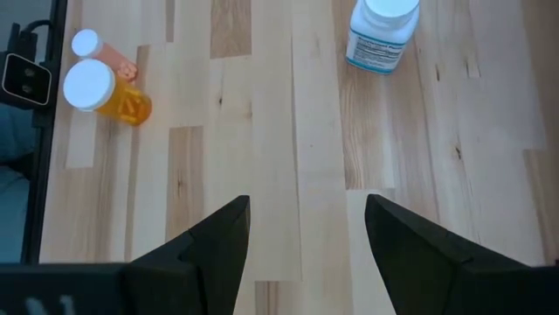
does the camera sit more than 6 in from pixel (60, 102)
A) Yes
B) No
A) Yes
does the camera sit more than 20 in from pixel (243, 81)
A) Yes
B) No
B) No
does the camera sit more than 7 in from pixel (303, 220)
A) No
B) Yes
B) Yes
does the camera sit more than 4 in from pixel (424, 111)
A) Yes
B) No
A) Yes
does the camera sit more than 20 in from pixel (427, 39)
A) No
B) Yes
A) No
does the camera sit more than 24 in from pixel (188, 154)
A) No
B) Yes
A) No
